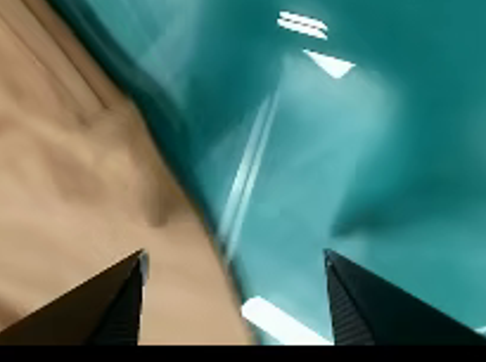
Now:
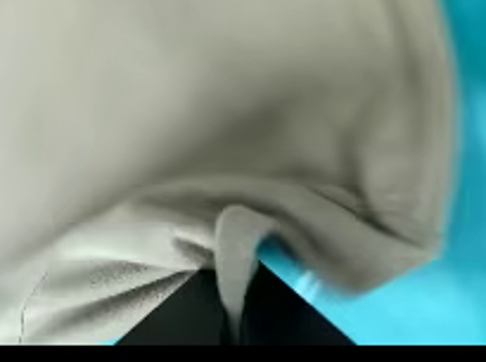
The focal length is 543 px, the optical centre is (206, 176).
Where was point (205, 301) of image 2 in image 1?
on the gripper
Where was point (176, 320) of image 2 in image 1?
on the gripper
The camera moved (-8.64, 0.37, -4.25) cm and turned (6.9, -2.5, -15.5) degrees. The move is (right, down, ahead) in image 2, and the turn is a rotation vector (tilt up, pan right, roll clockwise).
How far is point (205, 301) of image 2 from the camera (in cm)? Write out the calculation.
Same point in image 1: it moves with the camera, so can't triangulate
Depth by eye ≈ 12.5 cm
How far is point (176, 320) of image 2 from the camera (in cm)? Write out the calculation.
Same point in image 1: it moves with the camera, so can't triangulate
Depth by eye ≈ 11.6 cm
